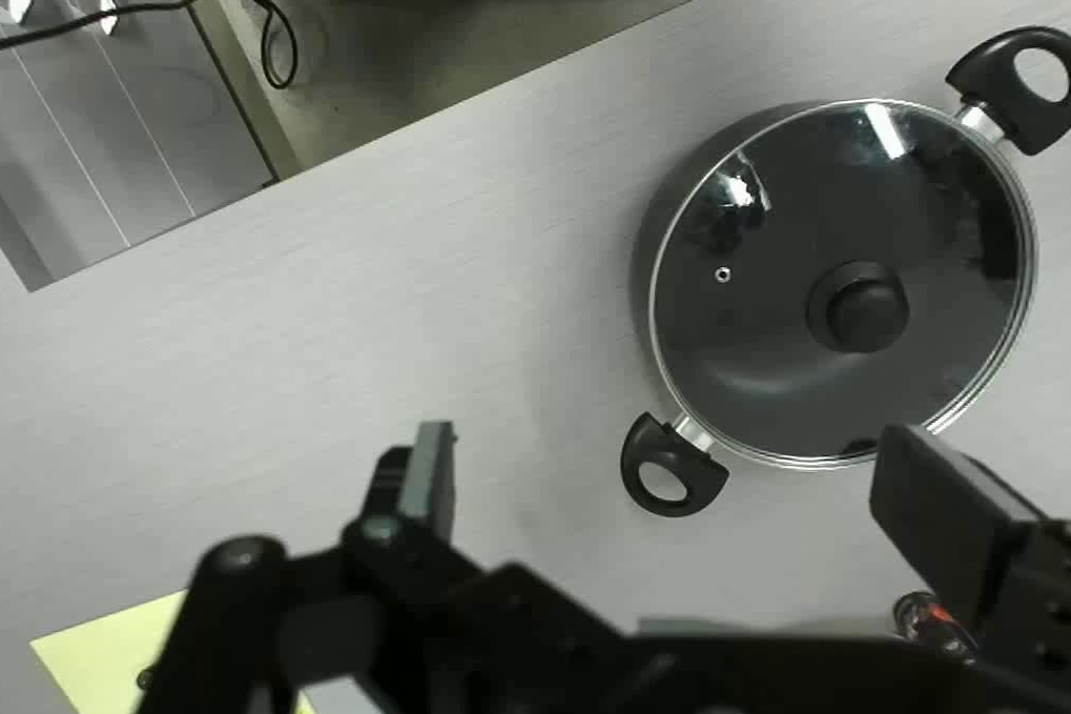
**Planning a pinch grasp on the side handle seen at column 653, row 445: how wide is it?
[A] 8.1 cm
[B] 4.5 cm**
A

